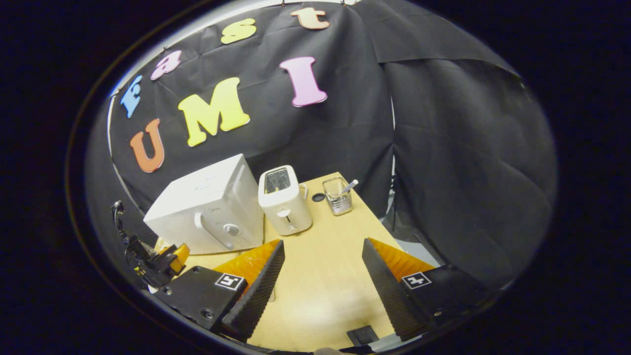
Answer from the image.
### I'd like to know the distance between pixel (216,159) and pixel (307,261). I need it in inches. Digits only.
27

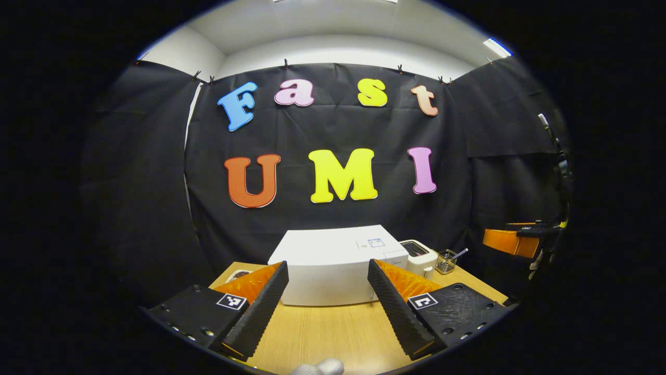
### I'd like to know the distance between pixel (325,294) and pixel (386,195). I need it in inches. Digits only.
24

